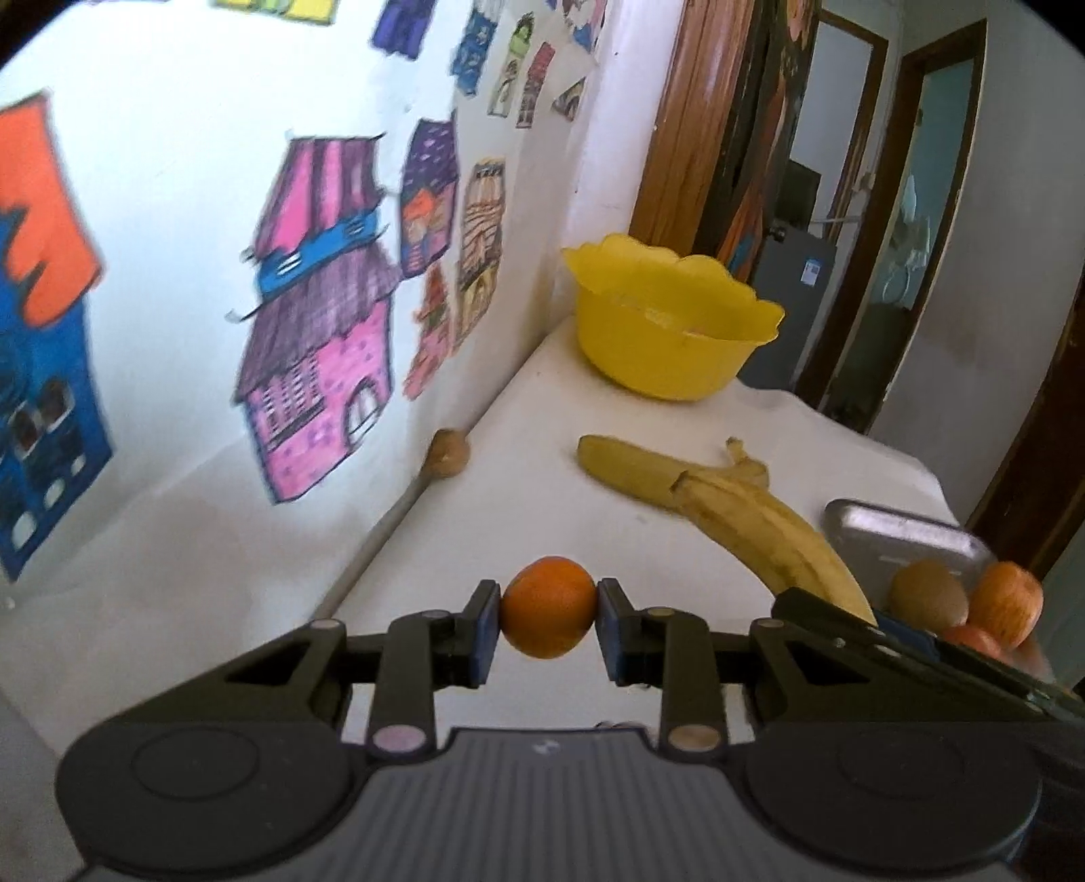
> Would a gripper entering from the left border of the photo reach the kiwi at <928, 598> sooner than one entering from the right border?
No
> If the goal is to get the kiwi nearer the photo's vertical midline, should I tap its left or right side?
Right
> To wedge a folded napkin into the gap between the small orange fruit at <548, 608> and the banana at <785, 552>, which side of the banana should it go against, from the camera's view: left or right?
Left
